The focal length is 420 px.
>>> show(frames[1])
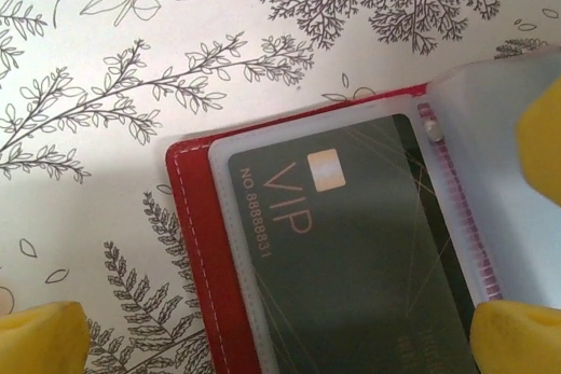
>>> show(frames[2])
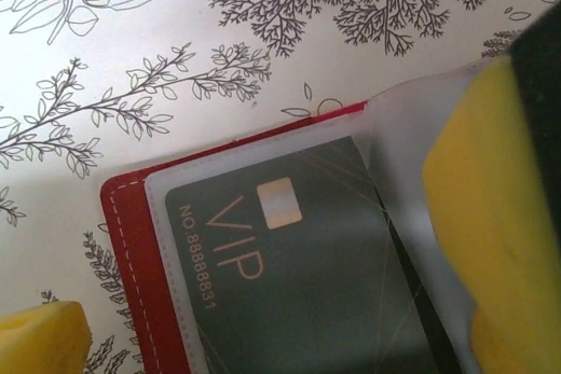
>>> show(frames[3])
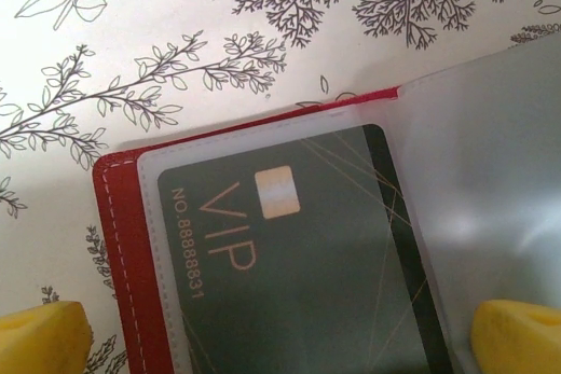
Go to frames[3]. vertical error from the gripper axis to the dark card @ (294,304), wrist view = Up 0.5 cm.
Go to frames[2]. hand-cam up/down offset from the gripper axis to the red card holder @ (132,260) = Up 0.5 cm.
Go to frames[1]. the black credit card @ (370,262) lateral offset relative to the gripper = Right 2.0 cm.
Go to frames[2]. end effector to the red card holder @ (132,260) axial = 1.3 cm.
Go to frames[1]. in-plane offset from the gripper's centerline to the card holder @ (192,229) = Left 2.8 cm, then up 0.4 cm.
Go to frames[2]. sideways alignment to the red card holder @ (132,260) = Left 4.0 cm.
